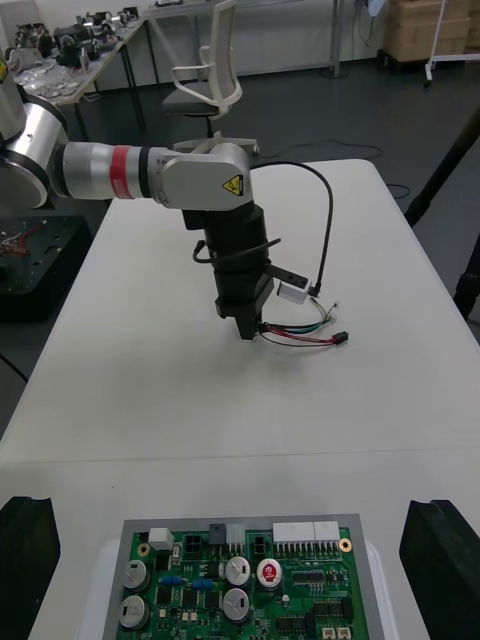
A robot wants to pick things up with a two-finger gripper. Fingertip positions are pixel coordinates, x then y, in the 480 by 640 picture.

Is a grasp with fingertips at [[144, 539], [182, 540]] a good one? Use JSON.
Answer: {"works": true}

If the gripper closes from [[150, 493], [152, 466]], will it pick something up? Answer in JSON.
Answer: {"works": false, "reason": "misses"}

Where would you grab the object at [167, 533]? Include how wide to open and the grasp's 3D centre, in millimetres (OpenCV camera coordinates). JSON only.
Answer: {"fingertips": [[142, 533], [184, 548]], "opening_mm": 36, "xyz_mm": [-56, 172, 305]}

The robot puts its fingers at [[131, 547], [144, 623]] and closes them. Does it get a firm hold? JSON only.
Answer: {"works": false, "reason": "blocked"}

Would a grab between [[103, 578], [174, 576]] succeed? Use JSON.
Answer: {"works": true}

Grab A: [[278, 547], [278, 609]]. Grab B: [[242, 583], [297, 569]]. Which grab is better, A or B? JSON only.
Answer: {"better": "A", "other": "blocked"}

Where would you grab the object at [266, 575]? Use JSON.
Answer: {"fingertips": [[267, 535], [276, 622]]}

